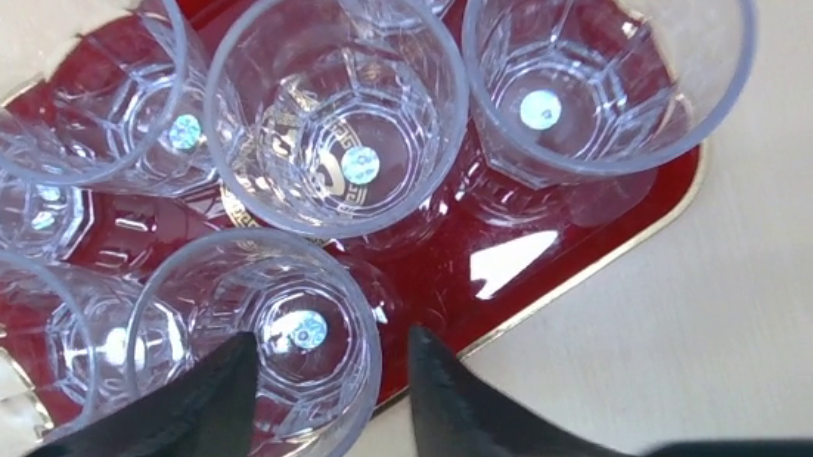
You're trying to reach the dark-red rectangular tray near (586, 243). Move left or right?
right
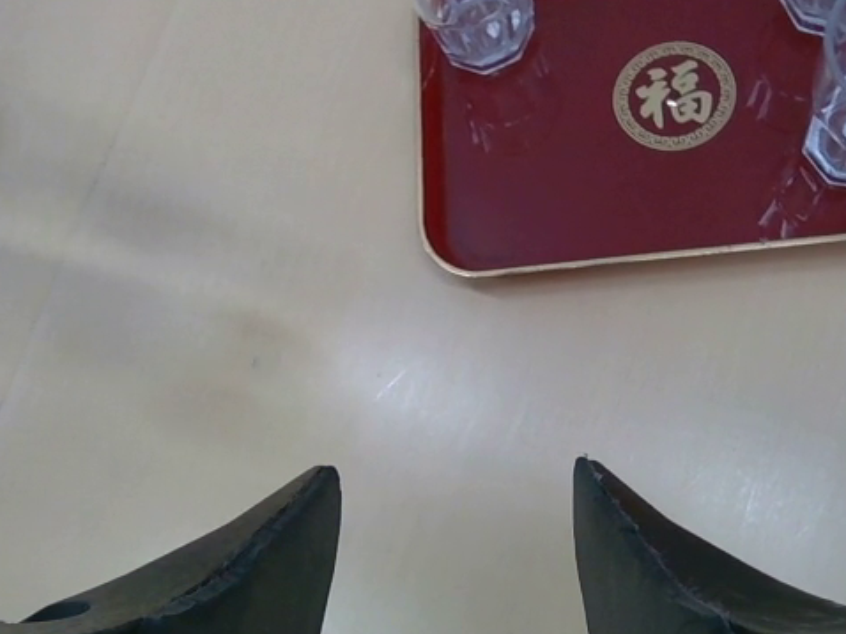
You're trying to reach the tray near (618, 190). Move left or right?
right
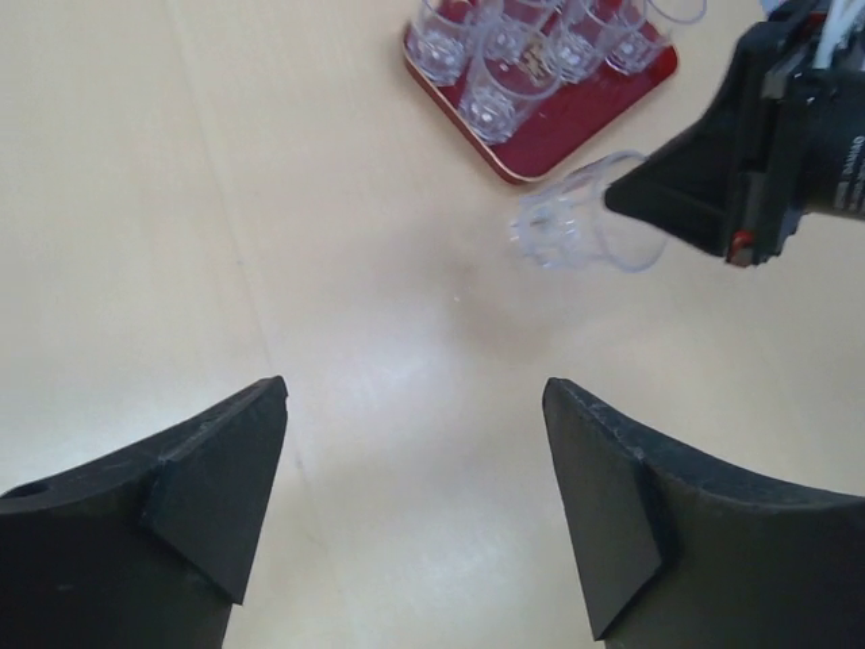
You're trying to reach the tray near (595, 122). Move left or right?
right
